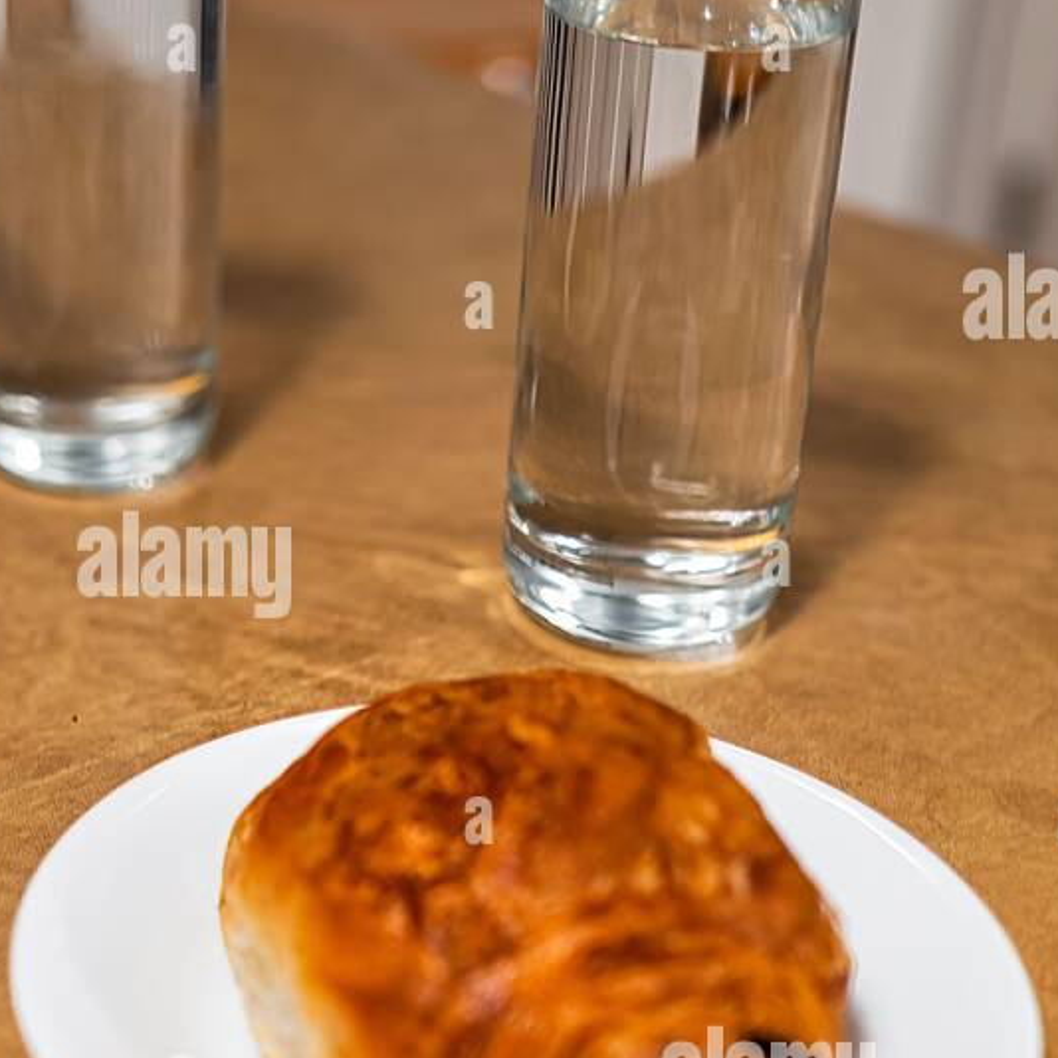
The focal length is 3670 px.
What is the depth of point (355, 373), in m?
0.956
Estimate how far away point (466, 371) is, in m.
0.961
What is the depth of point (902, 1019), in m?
0.649
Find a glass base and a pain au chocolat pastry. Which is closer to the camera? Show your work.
Glass base: at (646, 593), depth ~ 80.0 cm
Pain au chocolat pastry: at (526, 946), depth ~ 60.7 cm
Comparison: 60.7 < 80.0
Closer: pain au chocolat pastry
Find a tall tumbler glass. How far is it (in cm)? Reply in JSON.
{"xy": [676, 262], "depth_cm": 76.3}
